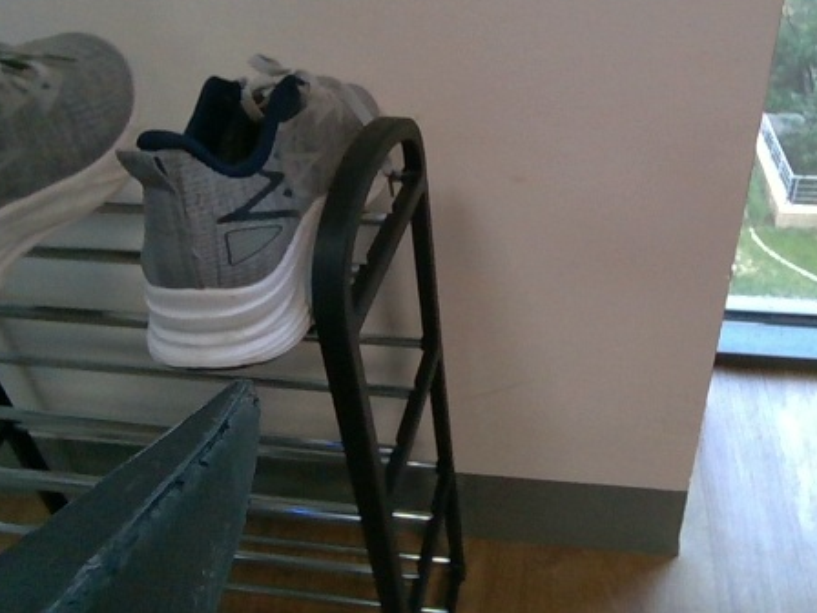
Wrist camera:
Under 300 millimetres from my fingertips to the sneaker at pixel (236, 185)? Format: JSON
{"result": true}
